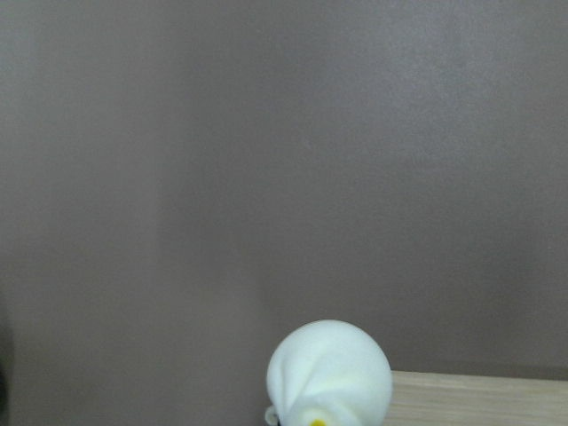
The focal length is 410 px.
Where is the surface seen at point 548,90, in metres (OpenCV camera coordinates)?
(0.156, -0.072, 0.242)

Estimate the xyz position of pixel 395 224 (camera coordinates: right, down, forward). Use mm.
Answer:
(66, 7, 246)

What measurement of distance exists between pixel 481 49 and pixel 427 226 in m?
0.115

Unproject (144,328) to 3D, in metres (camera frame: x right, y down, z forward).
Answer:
(-0.090, 0.075, 0.261)

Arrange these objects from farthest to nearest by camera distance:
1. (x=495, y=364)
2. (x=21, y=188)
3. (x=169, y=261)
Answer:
(x=21, y=188) → (x=169, y=261) → (x=495, y=364)

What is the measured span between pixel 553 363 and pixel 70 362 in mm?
289

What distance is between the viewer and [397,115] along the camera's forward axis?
0.254m

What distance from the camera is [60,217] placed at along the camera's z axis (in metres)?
0.282

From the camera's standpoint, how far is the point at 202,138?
10.74 inches

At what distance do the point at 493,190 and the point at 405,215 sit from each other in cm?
5.3

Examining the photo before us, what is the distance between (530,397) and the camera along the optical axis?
0.679 ft

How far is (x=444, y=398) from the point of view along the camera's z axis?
213 millimetres

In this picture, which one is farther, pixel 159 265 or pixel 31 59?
pixel 31 59

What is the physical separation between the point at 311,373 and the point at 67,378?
0.194m

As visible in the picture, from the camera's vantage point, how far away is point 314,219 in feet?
0.833

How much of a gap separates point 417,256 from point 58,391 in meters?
0.243

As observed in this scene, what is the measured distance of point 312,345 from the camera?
0.163 m

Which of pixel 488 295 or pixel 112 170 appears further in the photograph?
pixel 112 170

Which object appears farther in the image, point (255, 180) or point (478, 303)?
point (255, 180)

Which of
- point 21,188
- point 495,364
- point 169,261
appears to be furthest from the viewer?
point 21,188

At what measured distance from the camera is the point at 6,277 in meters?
0.282

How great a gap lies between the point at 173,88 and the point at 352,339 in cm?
20.6

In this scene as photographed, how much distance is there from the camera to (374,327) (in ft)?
0.786
